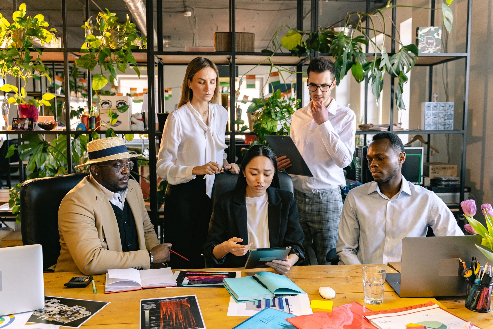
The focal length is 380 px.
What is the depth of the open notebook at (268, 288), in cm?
139.5
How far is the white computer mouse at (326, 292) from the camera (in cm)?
134.5
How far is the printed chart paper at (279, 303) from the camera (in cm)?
128.7
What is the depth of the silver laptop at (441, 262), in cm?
131.3
